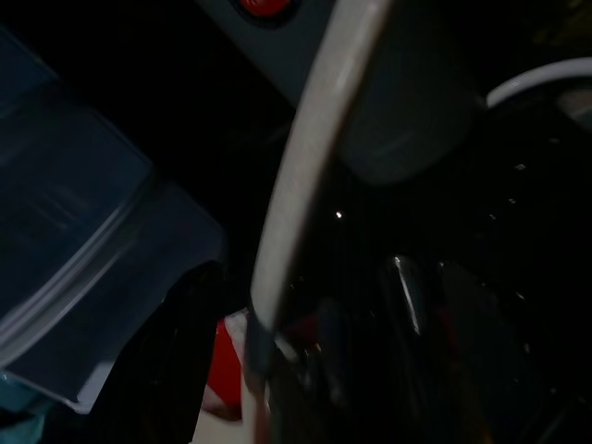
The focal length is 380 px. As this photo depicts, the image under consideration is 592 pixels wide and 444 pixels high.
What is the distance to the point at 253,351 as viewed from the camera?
88 mm

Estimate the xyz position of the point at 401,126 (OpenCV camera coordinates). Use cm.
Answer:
(7.2, -6.6, 26.5)

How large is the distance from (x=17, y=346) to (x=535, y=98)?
1.382 feet

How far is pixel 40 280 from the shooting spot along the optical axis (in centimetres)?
28.4

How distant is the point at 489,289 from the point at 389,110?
0.646 ft

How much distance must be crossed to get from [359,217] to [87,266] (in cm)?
22.3

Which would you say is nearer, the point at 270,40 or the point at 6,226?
the point at 270,40

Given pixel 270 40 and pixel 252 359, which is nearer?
pixel 252 359

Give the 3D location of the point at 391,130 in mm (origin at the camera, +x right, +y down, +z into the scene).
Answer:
(65, -63, 268)

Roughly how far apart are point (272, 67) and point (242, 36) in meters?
0.03

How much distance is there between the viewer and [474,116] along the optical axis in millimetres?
277

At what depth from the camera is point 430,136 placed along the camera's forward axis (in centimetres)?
27.0

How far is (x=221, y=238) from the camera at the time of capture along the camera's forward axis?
0.48 meters

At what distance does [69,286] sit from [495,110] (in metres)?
0.35

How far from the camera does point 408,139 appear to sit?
0.887ft

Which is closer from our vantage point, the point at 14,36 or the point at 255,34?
the point at 255,34

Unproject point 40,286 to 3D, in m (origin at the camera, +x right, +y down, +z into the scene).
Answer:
(-0.197, 0.051, 0.282)

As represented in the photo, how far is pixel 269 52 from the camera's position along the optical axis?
0.828 feet

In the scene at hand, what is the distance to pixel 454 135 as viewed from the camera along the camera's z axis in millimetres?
273

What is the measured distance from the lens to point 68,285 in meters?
0.29

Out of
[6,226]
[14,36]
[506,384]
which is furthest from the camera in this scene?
[14,36]

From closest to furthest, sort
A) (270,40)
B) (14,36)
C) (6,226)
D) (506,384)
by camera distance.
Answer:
(506,384), (270,40), (6,226), (14,36)
